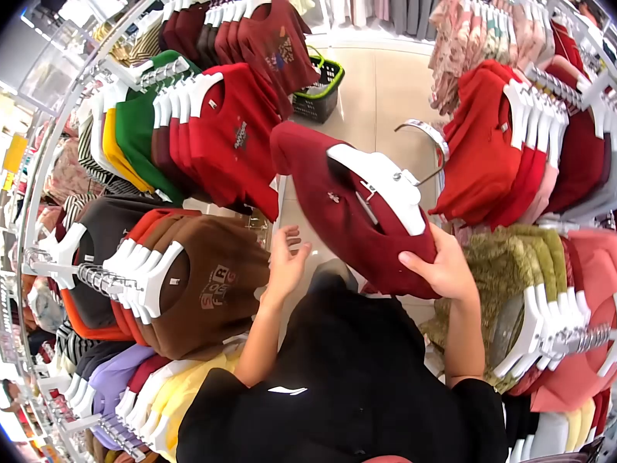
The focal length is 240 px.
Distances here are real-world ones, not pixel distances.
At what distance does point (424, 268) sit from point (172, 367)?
2.410 feet

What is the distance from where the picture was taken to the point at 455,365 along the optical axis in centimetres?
33.4

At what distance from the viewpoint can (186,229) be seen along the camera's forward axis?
21.08 inches

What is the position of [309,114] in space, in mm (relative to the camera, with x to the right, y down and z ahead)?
(3, -851, 1587)

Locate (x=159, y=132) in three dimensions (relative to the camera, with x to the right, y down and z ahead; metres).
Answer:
(-0.458, -0.303, 0.585)

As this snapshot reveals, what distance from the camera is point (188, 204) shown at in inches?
65.37

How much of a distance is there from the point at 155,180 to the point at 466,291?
2.865 feet

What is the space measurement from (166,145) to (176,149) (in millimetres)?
55

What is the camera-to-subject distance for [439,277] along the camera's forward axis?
28.4 centimetres

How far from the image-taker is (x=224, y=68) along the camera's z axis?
1.972 ft

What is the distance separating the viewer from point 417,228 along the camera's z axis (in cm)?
28.3

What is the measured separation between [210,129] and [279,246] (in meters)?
0.458

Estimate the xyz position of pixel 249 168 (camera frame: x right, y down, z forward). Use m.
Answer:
(-0.229, -0.245, 0.892)

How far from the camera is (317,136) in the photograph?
307 millimetres

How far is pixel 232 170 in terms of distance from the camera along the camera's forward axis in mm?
759

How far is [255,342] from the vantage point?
39.3 centimetres
